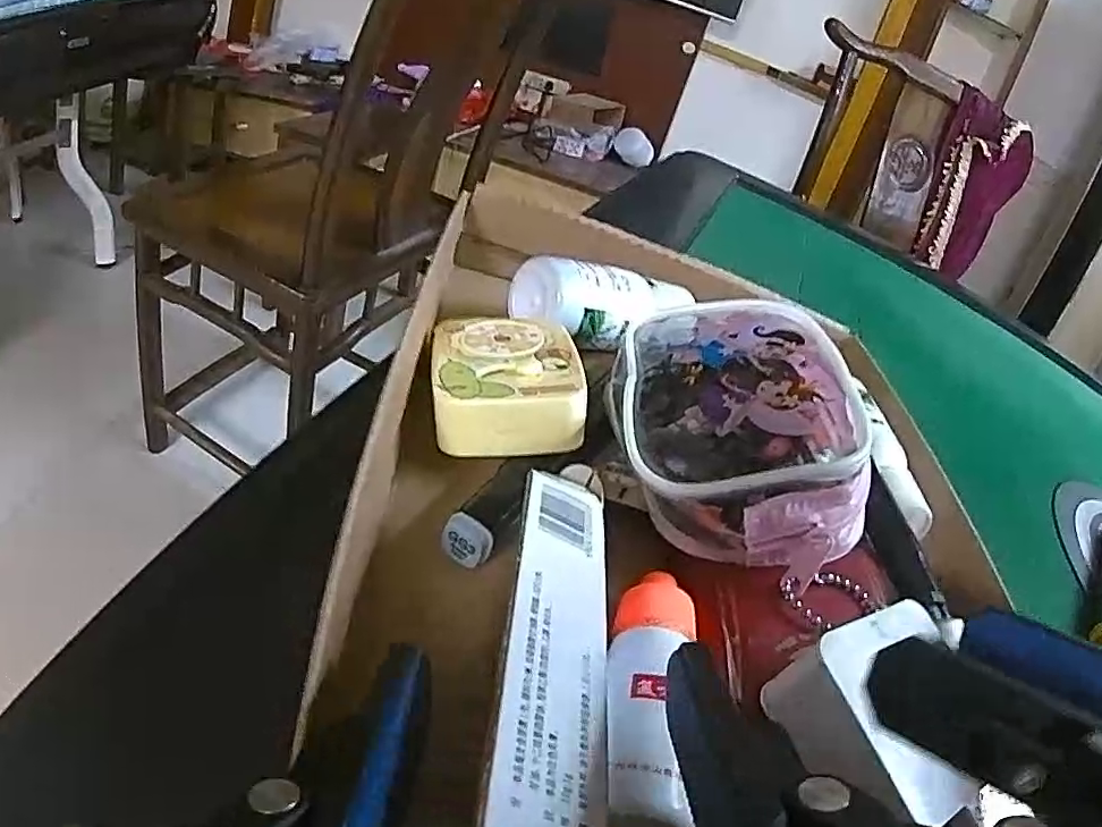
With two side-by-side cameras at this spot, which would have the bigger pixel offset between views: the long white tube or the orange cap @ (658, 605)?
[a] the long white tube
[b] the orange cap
a
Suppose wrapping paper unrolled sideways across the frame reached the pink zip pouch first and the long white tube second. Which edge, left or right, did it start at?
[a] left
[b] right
b
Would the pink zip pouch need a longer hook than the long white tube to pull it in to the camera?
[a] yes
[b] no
a
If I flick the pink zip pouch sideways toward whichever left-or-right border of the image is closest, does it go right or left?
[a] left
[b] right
b
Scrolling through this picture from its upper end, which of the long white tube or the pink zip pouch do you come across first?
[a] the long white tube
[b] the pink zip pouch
b
